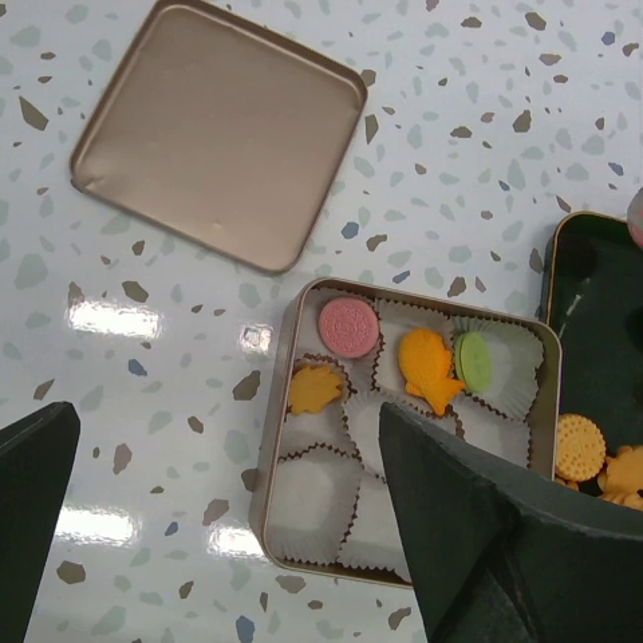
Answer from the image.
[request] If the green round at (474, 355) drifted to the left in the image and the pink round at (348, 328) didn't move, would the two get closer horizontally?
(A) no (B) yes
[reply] B
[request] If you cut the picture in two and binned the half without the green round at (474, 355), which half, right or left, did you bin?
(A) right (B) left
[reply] B
